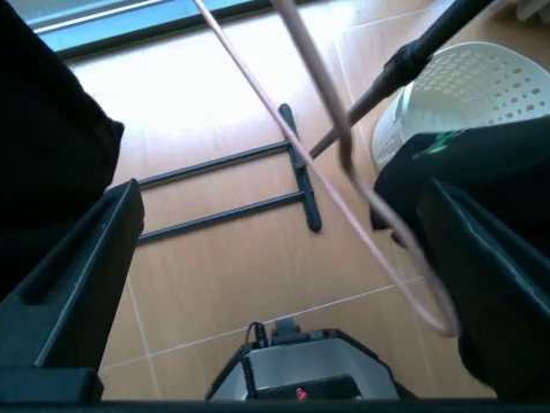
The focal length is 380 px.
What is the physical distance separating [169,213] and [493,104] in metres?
1.014

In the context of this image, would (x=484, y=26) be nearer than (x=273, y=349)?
No

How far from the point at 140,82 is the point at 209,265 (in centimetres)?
60.7

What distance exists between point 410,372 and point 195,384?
67.2cm

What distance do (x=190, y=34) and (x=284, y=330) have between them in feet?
3.088

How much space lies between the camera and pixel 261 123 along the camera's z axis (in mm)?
1155

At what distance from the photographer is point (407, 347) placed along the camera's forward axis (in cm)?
118.3

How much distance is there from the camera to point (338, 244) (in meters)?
1.169

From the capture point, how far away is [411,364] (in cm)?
118.2

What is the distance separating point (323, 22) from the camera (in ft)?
3.882

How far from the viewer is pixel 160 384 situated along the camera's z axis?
44.55 inches

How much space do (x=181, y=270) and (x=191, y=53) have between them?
0.674 m

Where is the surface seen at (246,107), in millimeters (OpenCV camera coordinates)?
(-90, -306, 1153)

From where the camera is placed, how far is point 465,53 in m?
0.993

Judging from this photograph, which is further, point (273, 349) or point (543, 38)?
point (543, 38)

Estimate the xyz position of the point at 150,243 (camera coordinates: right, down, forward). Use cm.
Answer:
(-38.7, 11.6, 113.6)

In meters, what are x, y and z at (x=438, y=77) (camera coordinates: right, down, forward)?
(0.474, -0.376, 1.112)

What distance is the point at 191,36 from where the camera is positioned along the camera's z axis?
115.1cm

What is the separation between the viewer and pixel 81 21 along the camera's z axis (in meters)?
1.086

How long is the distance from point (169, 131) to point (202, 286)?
1.605 ft
